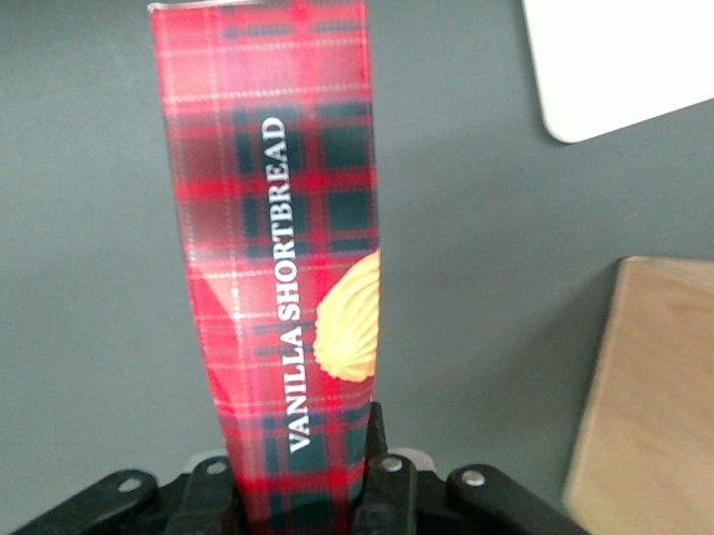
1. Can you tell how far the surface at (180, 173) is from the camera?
8.8 cm
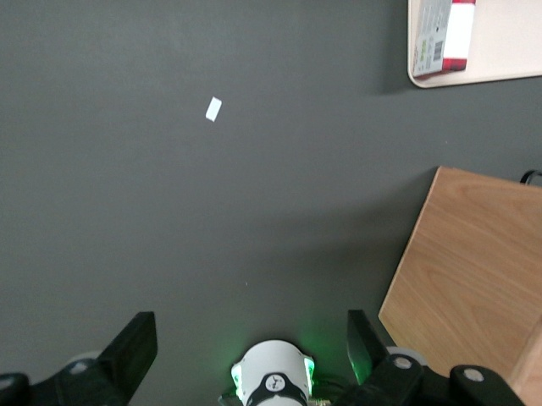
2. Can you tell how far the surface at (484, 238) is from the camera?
49.1 cm
